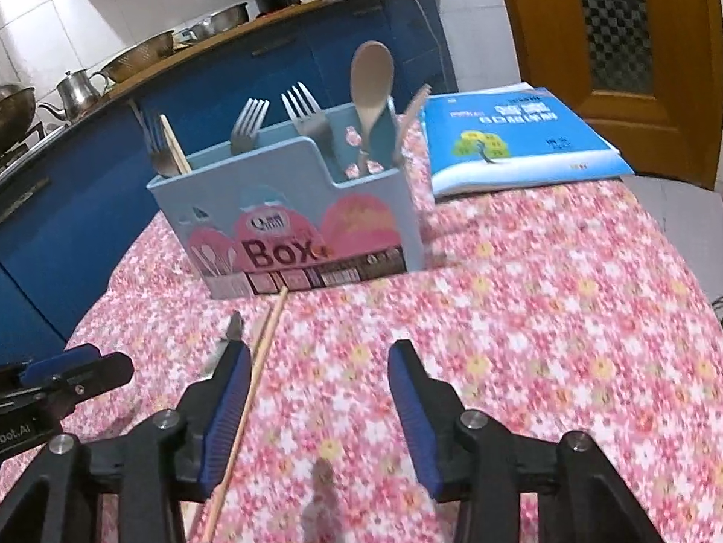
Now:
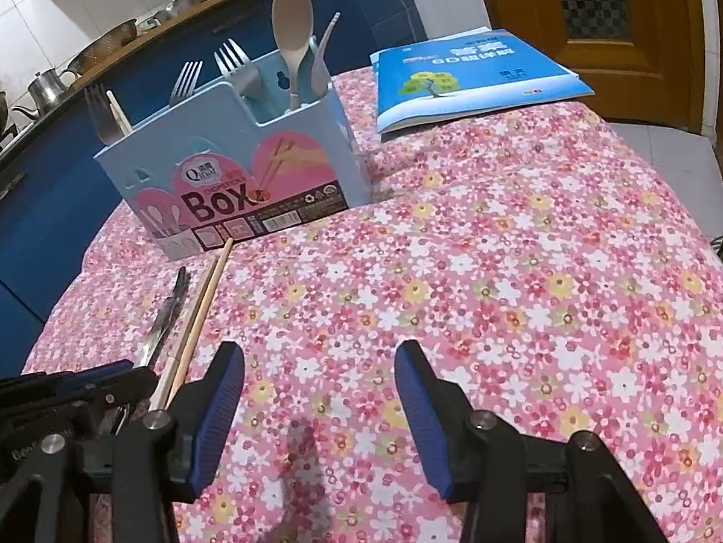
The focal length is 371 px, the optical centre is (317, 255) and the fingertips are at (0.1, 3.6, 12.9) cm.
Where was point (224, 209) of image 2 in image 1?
[284, 260]
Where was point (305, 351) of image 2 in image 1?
[373, 414]
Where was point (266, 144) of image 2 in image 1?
[339, 205]
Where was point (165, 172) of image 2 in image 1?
[226, 215]
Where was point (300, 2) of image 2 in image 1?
[380, 61]
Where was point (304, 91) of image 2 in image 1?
[375, 150]
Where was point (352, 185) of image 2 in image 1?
[413, 250]
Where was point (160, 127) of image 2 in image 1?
[228, 171]
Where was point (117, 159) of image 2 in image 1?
[174, 193]
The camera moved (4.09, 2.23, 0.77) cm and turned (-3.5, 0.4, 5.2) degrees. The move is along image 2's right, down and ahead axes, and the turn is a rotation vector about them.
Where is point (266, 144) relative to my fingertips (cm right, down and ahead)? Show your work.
Same point in image 1: (339, 205)
Lens distortion: small
Corrected for the turn = (339, 205) rotated by (3.5, -0.4, -5.2) degrees = (331, 180)
Disparity in x = 331 - 266 = 65 px
Pixels from centre = 331 - 317 = 14 px
Depth = (focal length * move right - pixels from centre * move ahead) / disparity = (371 * 4.09 - 14 * 0.77) / 65 = (1517.39 - 10.78) / 65 = 1506.61 / 65 = 23.2 cm
Right of the camera ~ -3.3 cm
Down from the camera ~ -7.2 cm
From the fingertips = (right, down, depth) - fingertips = (-3.3, -7.2, 23.2) - (0.1, 3.6, 12.9) = (-3.4, -10.8, 10.3) cm
Between the fingers? no
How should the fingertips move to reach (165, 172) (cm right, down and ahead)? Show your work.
Same point in image 1: (226, 215)
Lens distortion: too large to triangulate
Depth ~ 24.6 cm
Right of the camera ~ -10.9 cm
Down from the camera ~ -6.0 cm
From the fingertips = (right, down, depth) - fingertips = (-10.9, -6.0, 24.6) - (0.1, 3.6, 12.9) = (-11.0, -9.6, 11.7) cm
Between the fingers? no
